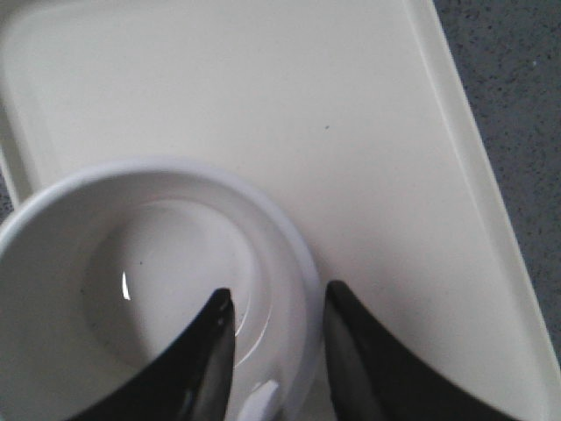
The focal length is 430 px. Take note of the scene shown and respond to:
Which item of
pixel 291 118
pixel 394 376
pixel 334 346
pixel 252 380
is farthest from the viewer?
pixel 291 118

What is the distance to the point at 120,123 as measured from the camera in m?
0.20

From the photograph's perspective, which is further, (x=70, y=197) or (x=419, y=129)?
(x=419, y=129)

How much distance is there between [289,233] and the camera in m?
0.13

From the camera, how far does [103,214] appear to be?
163 millimetres

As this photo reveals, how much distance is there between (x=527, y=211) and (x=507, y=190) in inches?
0.66

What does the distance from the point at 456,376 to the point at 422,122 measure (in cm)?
13.5

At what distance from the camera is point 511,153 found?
24.7 centimetres

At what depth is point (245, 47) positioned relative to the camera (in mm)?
218

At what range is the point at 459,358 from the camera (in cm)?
22.7

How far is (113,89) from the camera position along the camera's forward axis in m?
0.20

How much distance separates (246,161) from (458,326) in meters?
0.14

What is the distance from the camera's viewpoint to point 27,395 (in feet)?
0.40

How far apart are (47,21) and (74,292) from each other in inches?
4.86

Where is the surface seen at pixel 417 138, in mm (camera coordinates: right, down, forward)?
(75, -33, 232)

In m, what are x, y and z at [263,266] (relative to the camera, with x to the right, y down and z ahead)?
(-0.006, 0.029, 0.190)

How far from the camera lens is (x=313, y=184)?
0.719 feet

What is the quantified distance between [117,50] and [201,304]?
0.410 ft

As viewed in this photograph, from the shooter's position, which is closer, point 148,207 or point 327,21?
point 148,207

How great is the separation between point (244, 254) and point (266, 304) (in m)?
0.03

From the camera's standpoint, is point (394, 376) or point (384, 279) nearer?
point (394, 376)

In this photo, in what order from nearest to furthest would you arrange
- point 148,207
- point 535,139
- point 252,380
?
point 252,380
point 148,207
point 535,139

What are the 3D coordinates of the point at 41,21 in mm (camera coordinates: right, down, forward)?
(-107, -81, 198)
